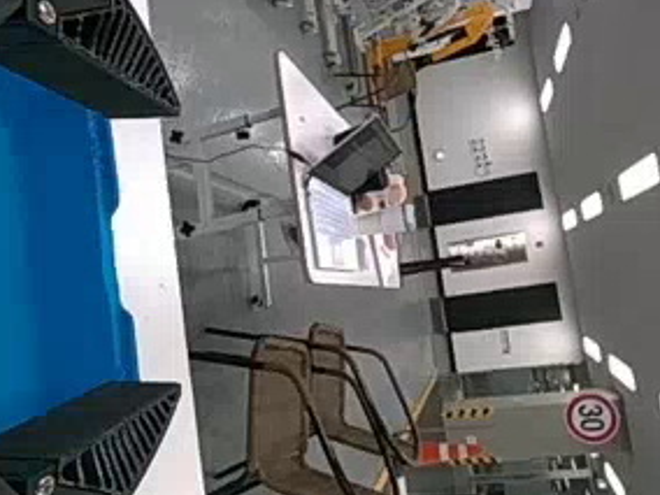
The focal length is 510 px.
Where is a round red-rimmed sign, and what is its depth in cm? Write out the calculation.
Position in the image: (591, 410)
Endpoints: (565, 419), (619, 419)
Size in the image = 619 − 565 = 54 px
True size ≈ 46.0 cm
Distance from the camera = focal length × true size ÷ size in the image = 510 × 46.0 ÷ 54 = 434.4 cm
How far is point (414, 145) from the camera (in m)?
8.326
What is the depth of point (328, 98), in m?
4.397
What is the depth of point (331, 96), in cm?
451.3
